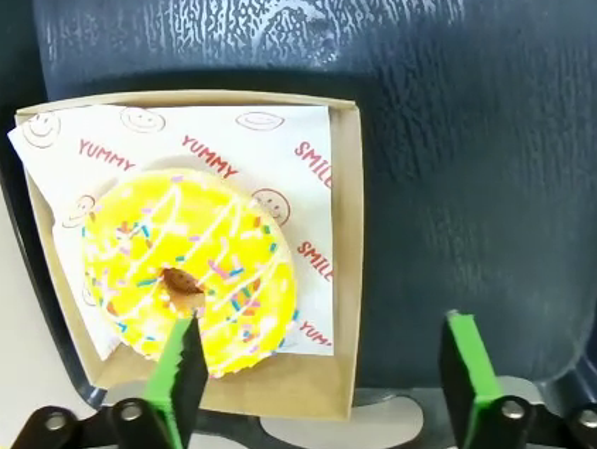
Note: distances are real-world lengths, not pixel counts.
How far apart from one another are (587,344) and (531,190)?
9.7 cm

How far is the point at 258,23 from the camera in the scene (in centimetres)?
18.2

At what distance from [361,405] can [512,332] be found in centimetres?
8.7

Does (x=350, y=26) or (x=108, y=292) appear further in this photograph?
(x=108, y=292)

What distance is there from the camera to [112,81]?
0.653 feet

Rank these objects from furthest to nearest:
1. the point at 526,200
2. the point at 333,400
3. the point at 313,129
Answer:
the point at 333,400 > the point at 526,200 > the point at 313,129

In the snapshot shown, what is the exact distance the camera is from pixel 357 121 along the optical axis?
16.8cm

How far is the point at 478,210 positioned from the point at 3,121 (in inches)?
8.10

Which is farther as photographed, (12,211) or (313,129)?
(12,211)

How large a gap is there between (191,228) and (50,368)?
0.624 ft

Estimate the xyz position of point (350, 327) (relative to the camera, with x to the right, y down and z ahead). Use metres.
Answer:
(0.021, 0.042, 0.204)

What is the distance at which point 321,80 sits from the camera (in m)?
0.188

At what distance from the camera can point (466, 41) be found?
0.174 m

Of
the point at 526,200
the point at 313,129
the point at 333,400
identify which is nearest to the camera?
the point at 313,129

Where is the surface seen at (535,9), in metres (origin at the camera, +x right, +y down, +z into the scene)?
(0.088, -0.079, 0.165)

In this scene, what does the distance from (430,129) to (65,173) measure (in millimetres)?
143

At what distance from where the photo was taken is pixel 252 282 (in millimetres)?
192

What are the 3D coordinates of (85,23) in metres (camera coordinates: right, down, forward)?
(-0.089, -0.082, 0.189)

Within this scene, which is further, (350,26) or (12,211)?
(12,211)

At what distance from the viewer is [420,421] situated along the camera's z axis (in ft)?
0.828

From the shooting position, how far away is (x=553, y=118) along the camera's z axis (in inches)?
7.19

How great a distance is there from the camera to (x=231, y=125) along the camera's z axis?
0.576 ft
